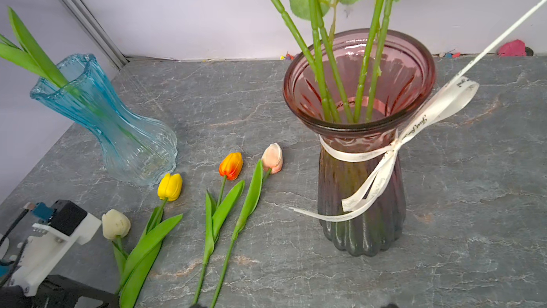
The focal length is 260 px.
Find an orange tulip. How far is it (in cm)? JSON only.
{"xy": [229, 168], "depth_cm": 41.6}
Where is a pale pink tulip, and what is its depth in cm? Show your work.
Location: (274, 154)
Edge pixels: (270, 144), (273, 173)
Size in pixels = sqrt((273 - 270)^2 + (173 - 144)^2) = 29 px
Actual size ≈ 4.3 cm
Depth = focal length * actual size / size in pixels = 260 * 4.3 / 29 = 38.6 cm
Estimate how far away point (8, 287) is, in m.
0.27
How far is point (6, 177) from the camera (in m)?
0.58
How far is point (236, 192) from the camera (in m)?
0.40
